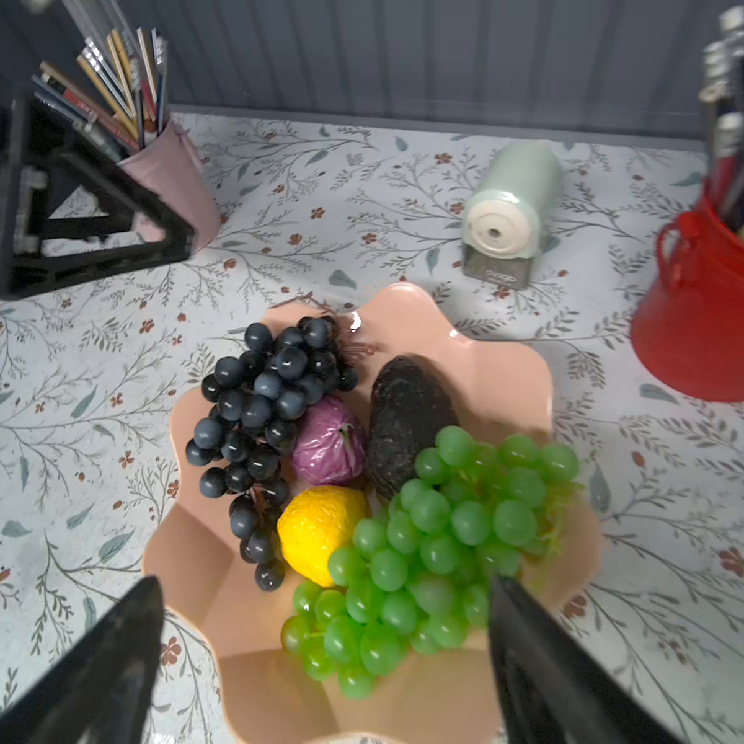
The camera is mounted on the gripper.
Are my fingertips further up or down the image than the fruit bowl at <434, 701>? Up
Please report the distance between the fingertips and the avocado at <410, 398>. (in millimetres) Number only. 174
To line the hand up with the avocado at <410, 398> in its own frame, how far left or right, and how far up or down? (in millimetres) right by 53; down by 48
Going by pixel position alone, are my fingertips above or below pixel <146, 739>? Above
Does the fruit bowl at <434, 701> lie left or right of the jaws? right
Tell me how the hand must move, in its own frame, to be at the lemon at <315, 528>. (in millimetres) left by 6; down by 99; forward by 111
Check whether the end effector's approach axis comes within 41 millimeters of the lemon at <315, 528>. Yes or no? No
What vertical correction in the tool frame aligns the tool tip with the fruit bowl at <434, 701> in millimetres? down by 120
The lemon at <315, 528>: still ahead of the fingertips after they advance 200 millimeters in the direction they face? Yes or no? No
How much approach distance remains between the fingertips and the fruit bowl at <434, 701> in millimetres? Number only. 39
